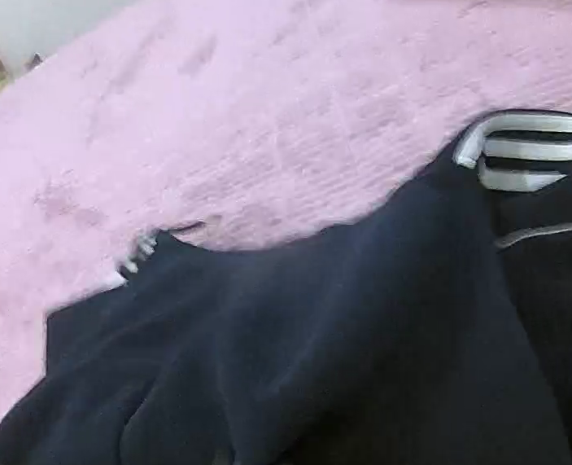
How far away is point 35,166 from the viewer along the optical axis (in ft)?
2.738

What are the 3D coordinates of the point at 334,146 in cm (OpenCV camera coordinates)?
(4.1, -7.3, 51.0)

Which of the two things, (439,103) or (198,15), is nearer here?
(439,103)

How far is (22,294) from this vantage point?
1.982 ft

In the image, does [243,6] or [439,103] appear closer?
[439,103]

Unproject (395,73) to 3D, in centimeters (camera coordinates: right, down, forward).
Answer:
(10.1, -14.9, 54.4)

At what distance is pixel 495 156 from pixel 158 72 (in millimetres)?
590

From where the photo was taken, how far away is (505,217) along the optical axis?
0.335 metres

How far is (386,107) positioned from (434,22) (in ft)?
0.448

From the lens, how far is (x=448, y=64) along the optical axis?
51.6 centimetres

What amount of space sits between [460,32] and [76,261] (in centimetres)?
44.0

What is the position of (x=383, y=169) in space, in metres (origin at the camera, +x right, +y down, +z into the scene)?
(0.075, -0.049, 0.461)

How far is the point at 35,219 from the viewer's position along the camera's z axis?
2.334 ft

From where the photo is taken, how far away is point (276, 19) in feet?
2.484

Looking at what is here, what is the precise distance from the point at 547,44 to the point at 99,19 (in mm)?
1633

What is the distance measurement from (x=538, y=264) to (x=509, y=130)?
11.7cm

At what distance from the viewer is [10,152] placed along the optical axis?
0.939m

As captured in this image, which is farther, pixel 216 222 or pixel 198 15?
pixel 198 15

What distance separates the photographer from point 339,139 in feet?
1.680

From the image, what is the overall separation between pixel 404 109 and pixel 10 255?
486mm

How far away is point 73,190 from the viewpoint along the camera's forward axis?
0.707m
